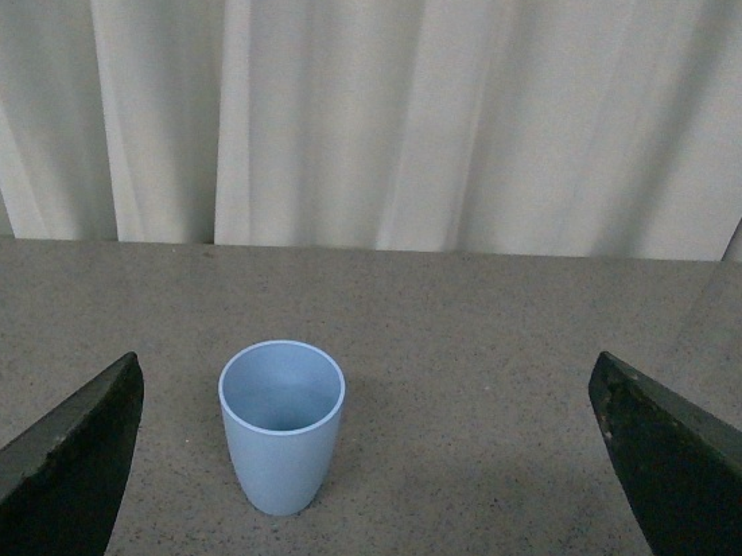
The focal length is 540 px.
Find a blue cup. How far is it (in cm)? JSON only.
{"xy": [282, 389], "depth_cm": 38.1}
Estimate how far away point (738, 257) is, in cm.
68.1
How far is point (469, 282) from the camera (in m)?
0.61
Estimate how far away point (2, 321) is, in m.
0.53
